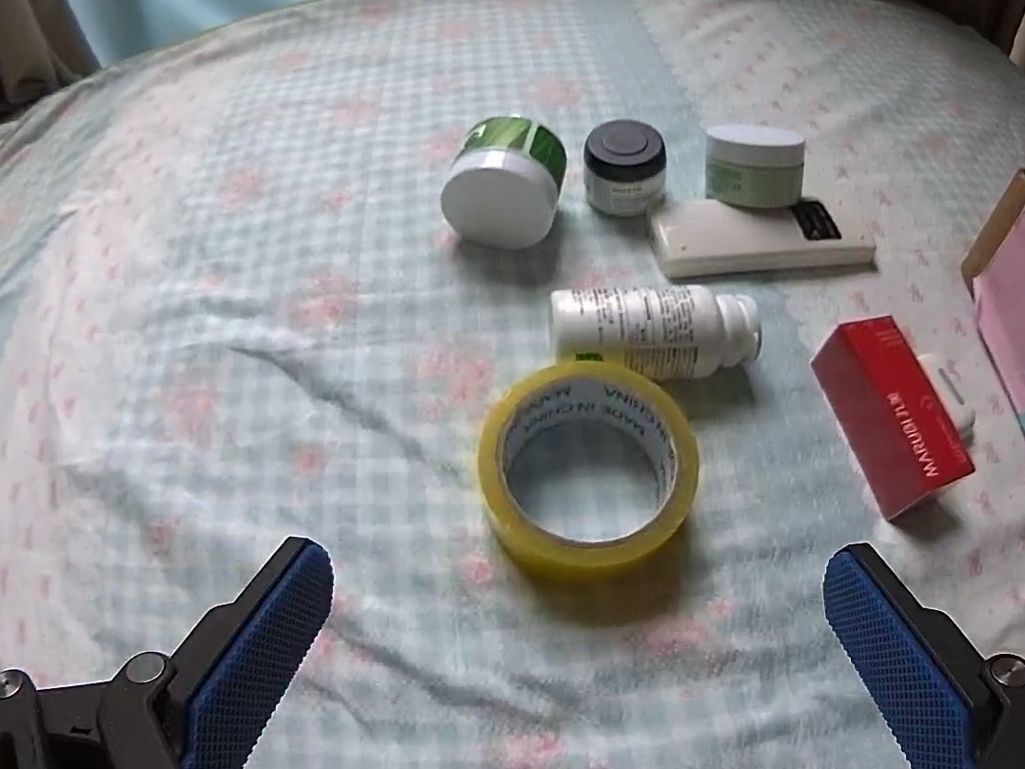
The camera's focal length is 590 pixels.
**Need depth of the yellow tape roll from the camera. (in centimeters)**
About 27.5 cm from the camera.

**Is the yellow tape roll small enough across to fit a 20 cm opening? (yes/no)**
Yes

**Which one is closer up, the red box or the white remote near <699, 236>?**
The red box, by the look of it.

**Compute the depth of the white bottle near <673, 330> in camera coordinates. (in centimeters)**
I'd say 27.8 cm.

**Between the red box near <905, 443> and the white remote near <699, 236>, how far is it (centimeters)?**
About 17.3 cm, straight-line.

